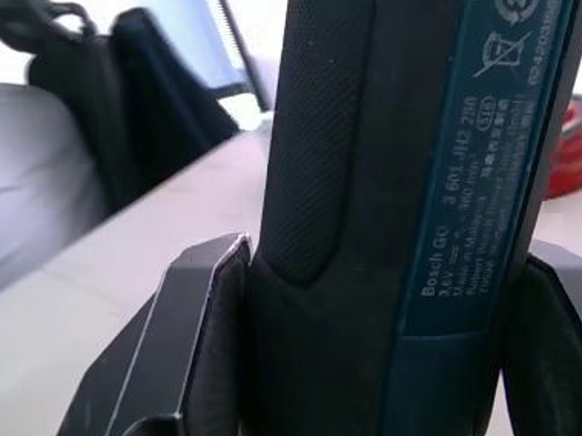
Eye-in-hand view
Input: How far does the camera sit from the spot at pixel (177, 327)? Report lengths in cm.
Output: About 6.8cm
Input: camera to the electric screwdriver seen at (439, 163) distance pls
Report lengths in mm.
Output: About 64mm
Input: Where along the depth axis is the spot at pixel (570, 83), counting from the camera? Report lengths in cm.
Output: About 6.6cm
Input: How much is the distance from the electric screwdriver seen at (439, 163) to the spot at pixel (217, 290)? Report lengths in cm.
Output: About 3.1cm
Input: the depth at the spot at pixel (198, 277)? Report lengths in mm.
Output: About 76mm
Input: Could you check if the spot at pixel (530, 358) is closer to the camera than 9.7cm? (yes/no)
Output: Yes
